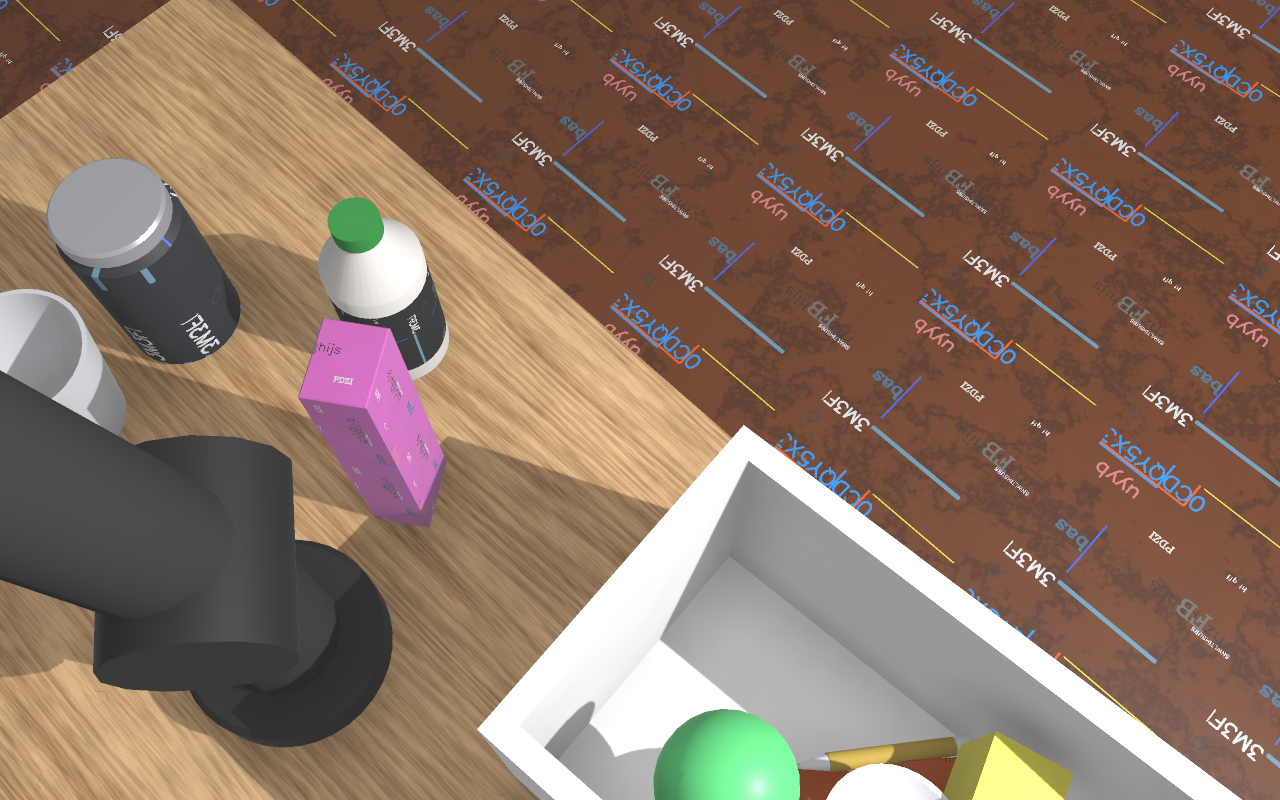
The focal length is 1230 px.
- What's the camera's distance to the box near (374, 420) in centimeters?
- 63.1 cm.
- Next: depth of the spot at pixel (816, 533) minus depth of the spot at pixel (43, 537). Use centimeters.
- 17.9 cm.
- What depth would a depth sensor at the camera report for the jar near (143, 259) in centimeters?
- 72.6 cm.
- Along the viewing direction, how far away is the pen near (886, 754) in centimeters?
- 64.9 cm.
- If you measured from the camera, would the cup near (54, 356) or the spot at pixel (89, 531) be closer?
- The spot at pixel (89, 531).
